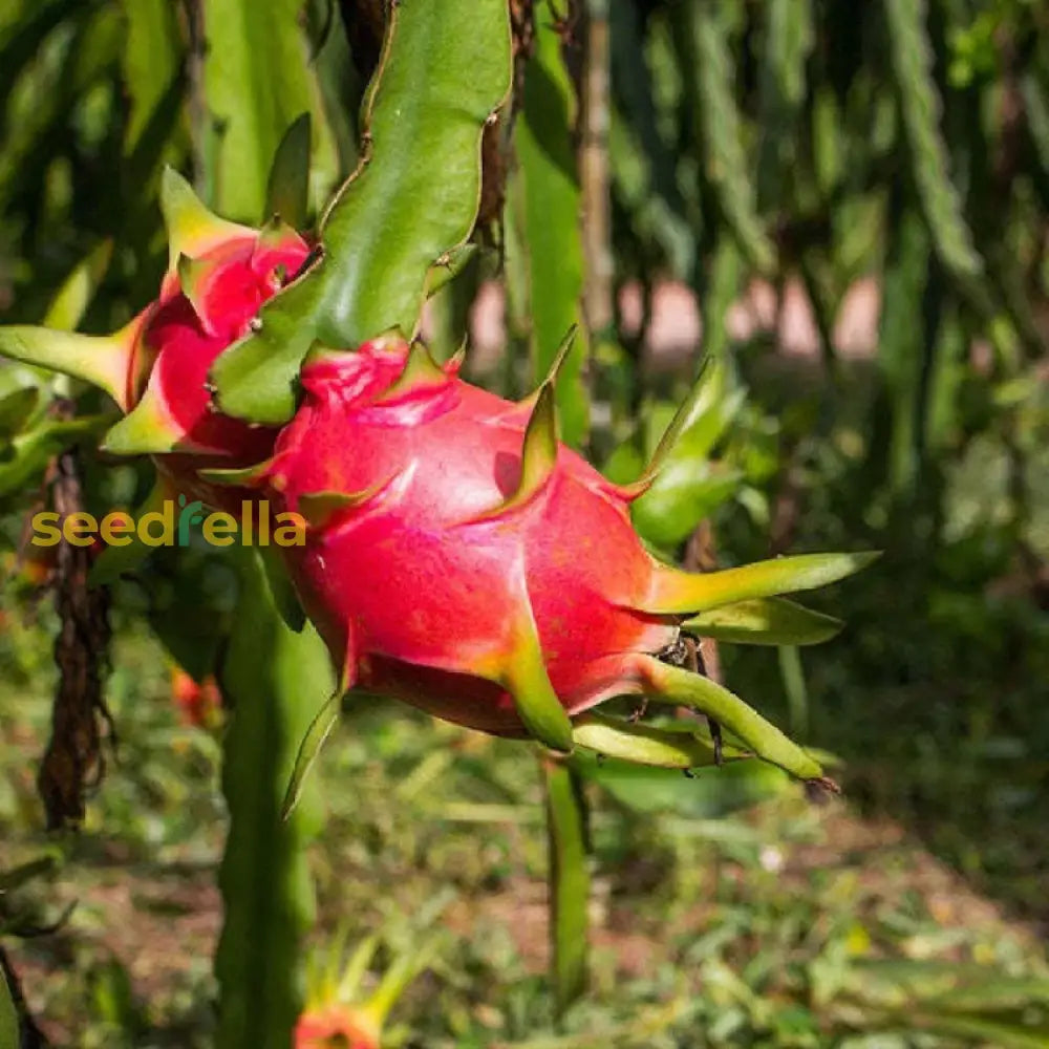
Checking: how far is the ripe dragon fruit at (x=493, y=558) from my camera right now? 0.620 m
Checking: how far is point (x=410, y=539) from my camera right now? 0.626 m
Checking: how far is point (x=326, y=468) from my camera right now? 0.638 m
